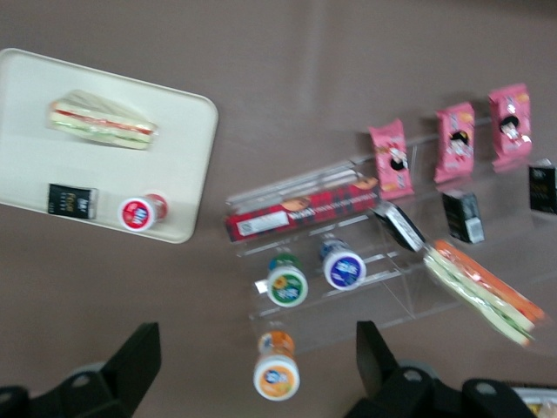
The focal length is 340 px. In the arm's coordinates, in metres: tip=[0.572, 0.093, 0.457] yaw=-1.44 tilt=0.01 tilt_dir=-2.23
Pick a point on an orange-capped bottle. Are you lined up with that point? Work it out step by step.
Orange-capped bottle: pixel (277, 375)
Spot straight below the gripper: (275, 213)
Error right in the picture: about 0.001 m
Error up in the picture: about -0.184 m
Picture right, in the arm's axes = (cos(yaw), sin(yaw)) = (cos(-1.44), sin(-1.44)) = (0.130, -0.991)
Picture up, in the arm's axes = (-sin(yaw), cos(yaw)) = (0.991, 0.130)
Move = error right * picture right + error up * picture up = 0.001 * (0.130, -0.991) + (-0.184) * (0.991, 0.130) = (-0.182, -0.025) m
Target = tip + move = (0.572, 0.093) + (-0.182, -0.025) = (0.390, 0.068) m
Length of the move = sqrt((-0.182)^2 + (-0.025)^2) = 0.184 m
Lined up (within 0.02 m)? 0.184 >= 0.02, so no
